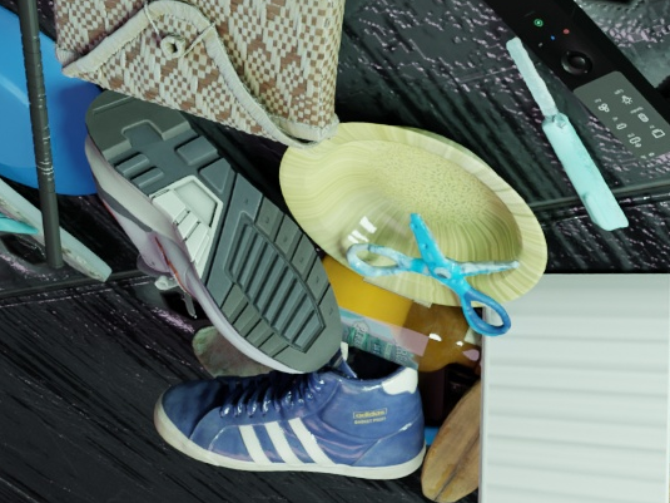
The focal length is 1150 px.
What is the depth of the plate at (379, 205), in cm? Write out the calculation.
Edge pixels: (290, 148), (522, 296)
Real size across the line of sight ≈ 18.2 cm
Size in the image = √((522 − 290)² + (296 − 148)²) = 275 px
Distance = focal length × real size ÷ size in the image = 1150 × 18.2 ÷ 275 = 76.1 cm
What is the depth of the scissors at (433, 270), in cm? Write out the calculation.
Edge pixels: (348, 247), (510, 328)
Real size across the line of sight ≈ 12.3 cm
Size in the image = √((510 − 348)² + (328 − 247)²) = 181 px
Distance = focal length × real size ÷ size in the image = 1150 × 12.3 ÷ 181 = 78.1 cm
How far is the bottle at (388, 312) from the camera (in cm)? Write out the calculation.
Edge pixels: (323, 258), (476, 365)
Real size across the line of sight ≈ 14.0 cm
Size in the image = √((476 − 323)² + (365 − 258)²) = 187 px
Distance = focal length × real size ÷ size in the image = 1150 × 14.0 ÷ 187 = 86.1 cm
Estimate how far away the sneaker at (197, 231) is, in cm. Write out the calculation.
Edge pixels: (87, 112), (338, 354)
Real size across the line of sight ≈ 25.5 cm
Size in the image = √((338 − 87)² + (354 − 112)²) = 349 px
Distance = focal length × real size ÷ size in the image = 1150 × 25.5 ÷ 349 = 84.0 cm
